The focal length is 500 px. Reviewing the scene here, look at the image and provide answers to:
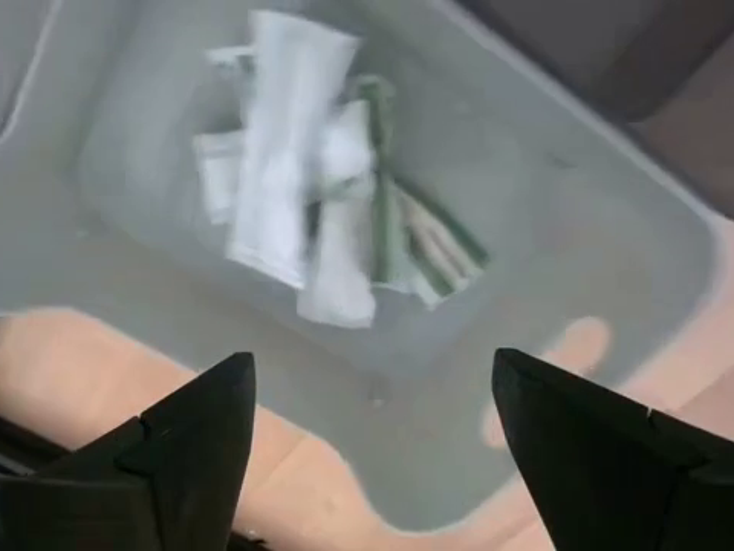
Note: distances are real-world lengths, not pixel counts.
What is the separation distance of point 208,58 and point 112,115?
0.04 m

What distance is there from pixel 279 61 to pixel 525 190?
106 mm

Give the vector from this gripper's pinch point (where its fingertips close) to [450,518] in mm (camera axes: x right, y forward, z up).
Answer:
(27, 56, -61)

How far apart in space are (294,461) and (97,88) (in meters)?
0.20

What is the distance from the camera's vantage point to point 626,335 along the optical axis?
0.15 meters

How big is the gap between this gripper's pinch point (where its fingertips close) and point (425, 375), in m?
0.13

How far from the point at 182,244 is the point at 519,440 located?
15.9cm

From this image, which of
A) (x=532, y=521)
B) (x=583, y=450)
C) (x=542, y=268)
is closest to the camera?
(x=583, y=450)

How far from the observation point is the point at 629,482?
68mm

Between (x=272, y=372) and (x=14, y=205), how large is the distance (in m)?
0.11

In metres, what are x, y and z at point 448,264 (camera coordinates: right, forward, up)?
(0.034, 0.210, 0.005)

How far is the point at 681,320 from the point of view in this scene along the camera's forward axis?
0.14 m

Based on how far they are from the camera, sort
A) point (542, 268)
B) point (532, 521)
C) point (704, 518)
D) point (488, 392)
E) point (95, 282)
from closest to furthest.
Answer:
point (704, 518) → point (95, 282) → point (488, 392) → point (542, 268) → point (532, 521)

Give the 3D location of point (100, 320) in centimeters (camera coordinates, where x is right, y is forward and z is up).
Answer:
(-8.8, 15.6, -1.5)

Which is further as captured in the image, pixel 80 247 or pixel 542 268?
pixel 542 268

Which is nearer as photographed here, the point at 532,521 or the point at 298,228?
the point at 298,228

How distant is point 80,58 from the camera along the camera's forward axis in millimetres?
161

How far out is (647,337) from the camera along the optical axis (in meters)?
0.15

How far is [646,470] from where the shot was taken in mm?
65

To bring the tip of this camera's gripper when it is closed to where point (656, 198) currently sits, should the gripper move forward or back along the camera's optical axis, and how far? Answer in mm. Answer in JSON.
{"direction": "forward", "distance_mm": 29}

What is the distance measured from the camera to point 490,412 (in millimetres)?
181

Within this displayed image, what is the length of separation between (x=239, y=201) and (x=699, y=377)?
0.23 metres

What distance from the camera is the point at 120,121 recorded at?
18.3 cm

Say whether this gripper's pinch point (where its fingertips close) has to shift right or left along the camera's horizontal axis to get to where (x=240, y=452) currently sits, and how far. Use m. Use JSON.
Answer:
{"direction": "left", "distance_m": 0.024}

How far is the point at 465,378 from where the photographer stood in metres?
0.21

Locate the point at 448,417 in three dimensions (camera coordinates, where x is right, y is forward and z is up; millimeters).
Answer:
(32, 197, -56)

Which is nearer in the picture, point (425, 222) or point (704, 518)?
point (704, 518)
